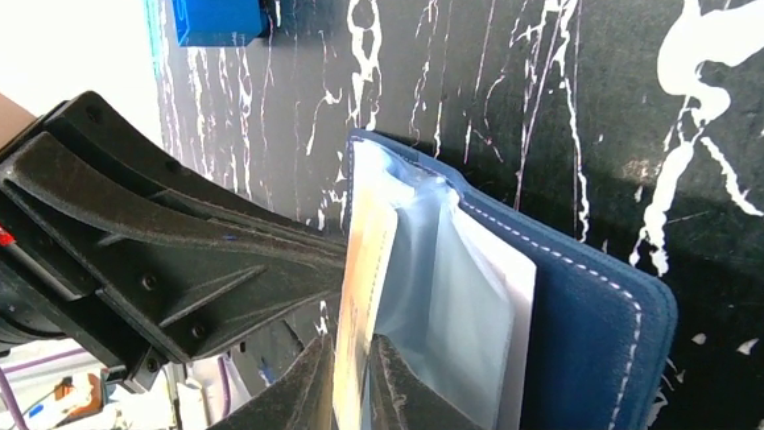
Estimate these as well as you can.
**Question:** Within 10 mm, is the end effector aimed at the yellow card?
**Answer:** no

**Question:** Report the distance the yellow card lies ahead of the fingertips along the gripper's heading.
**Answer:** Close to 23 mm.

